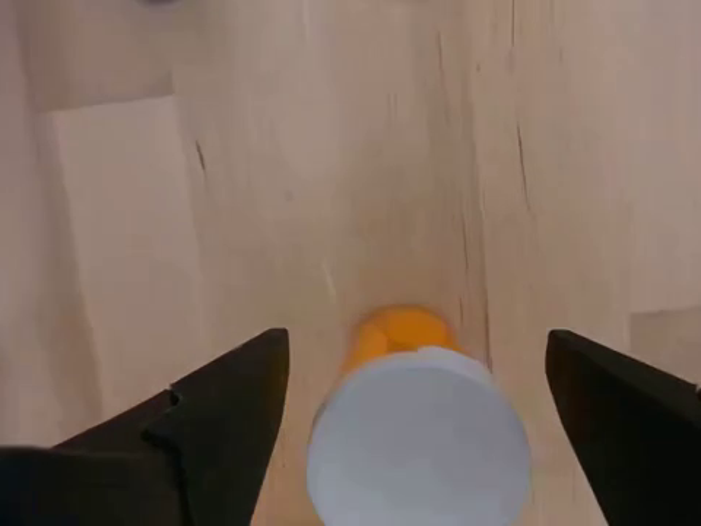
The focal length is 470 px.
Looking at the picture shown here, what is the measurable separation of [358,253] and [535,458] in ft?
0.30

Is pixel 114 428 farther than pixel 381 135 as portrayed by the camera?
No

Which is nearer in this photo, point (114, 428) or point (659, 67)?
point (114, 428)

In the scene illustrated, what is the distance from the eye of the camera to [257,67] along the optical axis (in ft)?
0.48

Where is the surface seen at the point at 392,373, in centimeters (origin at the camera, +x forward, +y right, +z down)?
(9.0, 0.8, 2.1)

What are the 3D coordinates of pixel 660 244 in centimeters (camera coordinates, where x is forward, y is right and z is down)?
(14.5, 10.0, -0.6)

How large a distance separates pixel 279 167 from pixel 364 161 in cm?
2.7

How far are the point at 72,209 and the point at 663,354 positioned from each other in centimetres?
20.0

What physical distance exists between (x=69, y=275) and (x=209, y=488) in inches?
4.77

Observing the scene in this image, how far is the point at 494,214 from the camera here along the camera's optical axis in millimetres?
148

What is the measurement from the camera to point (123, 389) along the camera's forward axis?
0.16m

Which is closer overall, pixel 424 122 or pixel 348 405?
pixel 348 405

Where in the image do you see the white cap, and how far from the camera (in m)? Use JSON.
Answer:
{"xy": [416, 434], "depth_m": 0.091}

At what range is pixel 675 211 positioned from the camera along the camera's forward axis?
5.64 inches

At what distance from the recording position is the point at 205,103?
0.493 ft

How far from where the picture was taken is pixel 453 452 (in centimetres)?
9.1

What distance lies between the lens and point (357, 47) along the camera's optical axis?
0.475 feet

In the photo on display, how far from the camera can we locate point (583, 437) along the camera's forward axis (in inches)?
3.46
